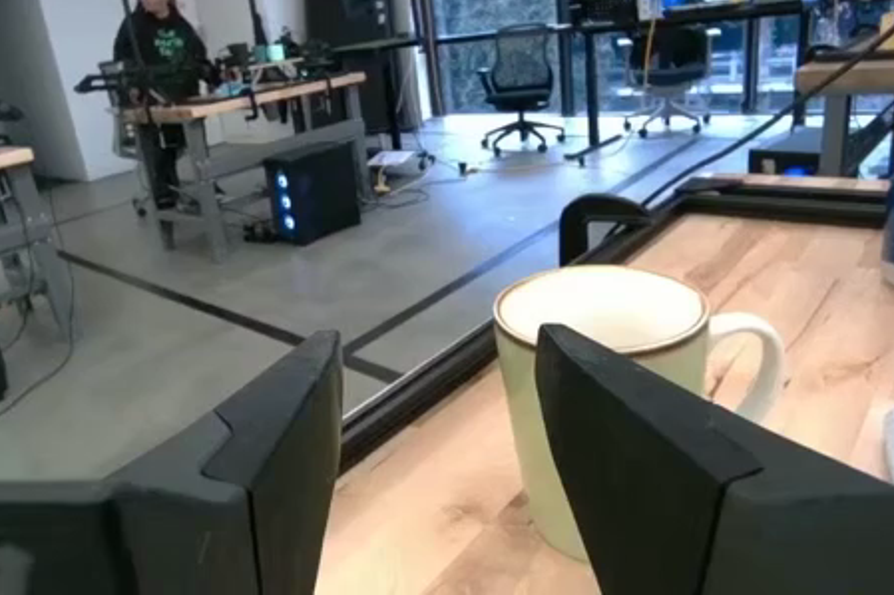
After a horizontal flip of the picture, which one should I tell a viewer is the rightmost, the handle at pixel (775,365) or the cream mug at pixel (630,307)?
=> the cream mug
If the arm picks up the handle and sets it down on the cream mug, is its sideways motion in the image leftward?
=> yes
